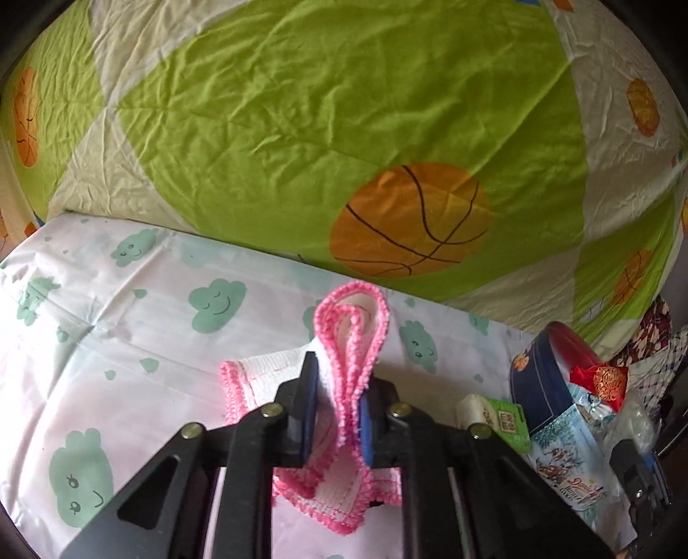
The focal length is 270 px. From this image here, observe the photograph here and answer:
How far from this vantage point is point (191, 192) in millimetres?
197

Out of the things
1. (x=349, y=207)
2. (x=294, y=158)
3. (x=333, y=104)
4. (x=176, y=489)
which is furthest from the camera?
(x=349, y=207)

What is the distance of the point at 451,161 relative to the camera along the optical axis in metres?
0.180

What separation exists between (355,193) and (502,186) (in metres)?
0.137

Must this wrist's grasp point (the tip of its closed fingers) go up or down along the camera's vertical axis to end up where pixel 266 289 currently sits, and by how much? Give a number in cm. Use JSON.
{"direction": "up", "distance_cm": 3.9}

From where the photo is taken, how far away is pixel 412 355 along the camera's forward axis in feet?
0.760

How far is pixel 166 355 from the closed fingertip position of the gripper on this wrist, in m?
0.114

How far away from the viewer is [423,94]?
0.145 m

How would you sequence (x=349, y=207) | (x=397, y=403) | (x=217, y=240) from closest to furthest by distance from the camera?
(x=397, y=403)
(x=349, y=207)
(x=217, y=240)

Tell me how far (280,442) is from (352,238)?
0.196 m

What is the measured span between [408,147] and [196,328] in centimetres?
21.0

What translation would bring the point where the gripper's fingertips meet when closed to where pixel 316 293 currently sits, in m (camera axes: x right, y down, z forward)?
(-0.019, -0.035, 0.124)

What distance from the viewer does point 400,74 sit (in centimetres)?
13.6

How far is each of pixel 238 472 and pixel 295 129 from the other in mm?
202

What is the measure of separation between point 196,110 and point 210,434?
0.703 ft

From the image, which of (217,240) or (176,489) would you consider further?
(217,240)

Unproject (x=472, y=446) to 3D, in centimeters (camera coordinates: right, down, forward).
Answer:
(4.1, 4.5, 6.1)

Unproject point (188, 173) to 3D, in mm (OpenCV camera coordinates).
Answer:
(-128, -104, 183)

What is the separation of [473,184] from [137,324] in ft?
0.957

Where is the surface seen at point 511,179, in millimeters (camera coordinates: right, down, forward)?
(160, -105, 184)

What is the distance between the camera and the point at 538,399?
0.599ft

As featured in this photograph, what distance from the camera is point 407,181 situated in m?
0.194

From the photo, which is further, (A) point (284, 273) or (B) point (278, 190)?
(A) point (284, 273)

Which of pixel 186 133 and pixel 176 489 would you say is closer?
pixel 176 489

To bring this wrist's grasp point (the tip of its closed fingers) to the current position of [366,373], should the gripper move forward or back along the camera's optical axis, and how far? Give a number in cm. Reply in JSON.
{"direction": "back", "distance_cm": 3.1}

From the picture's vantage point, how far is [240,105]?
14.9 centimetres

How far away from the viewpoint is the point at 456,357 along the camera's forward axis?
251mm
